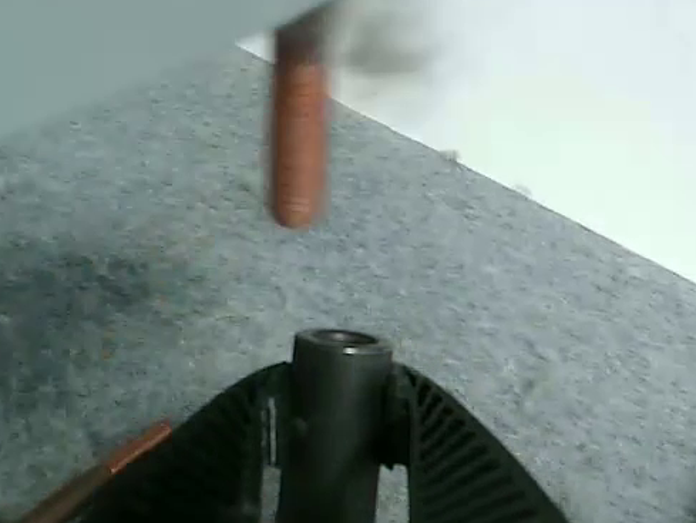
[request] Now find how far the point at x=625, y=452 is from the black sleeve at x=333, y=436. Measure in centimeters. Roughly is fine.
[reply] 22 cm
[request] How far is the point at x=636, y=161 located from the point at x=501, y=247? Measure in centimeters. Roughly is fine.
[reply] 11 cm
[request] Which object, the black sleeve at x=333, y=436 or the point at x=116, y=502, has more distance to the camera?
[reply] the black sleeve at x=333, y=436
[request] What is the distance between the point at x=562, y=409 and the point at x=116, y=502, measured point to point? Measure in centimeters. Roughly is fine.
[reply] 25 cm
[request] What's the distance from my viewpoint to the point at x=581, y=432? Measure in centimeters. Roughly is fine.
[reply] 28 cm
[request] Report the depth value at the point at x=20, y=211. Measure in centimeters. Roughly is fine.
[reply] 32 cm
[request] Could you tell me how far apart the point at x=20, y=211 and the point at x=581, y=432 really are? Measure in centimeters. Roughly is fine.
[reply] 29 cm
